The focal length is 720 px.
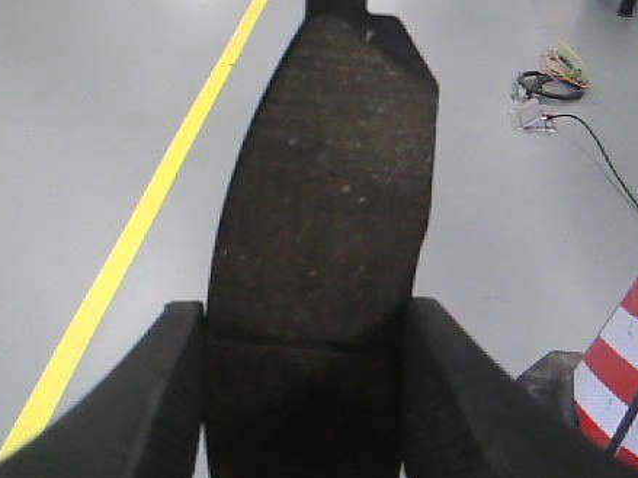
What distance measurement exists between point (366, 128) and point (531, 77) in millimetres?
2267

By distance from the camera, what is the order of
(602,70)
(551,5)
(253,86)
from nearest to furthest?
(253,86)
(602,70)
(551,5)

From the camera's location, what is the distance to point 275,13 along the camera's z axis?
261.1cm

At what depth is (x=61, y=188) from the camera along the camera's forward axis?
1.765 meters

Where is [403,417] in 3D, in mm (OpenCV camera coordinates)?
(13, 29, 119)

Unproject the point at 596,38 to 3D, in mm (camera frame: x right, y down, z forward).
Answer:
(984, -713, 2531)

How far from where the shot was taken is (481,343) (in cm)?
144.8

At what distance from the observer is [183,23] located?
99.09 inches

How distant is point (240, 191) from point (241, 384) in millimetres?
32

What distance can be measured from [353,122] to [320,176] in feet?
0.035

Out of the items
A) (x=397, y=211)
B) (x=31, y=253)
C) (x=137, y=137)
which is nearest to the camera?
(x=397, y=211)

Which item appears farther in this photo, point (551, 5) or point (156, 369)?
point (551, 5)

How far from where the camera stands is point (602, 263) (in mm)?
1639

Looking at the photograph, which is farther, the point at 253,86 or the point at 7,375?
the point at 253,86

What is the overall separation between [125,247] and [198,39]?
42.66 inches

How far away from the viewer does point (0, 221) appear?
1663mm

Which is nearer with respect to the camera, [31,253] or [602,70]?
[31,253]

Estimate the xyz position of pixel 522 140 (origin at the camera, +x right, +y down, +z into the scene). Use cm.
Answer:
(56.8, -27.7, 200.8)

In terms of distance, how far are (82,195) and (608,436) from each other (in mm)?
1257

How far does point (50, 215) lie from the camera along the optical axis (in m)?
1.687

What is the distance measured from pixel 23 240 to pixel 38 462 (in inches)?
65.69

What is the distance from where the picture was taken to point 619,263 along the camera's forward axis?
5.386 feet

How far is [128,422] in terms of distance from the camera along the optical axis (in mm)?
85
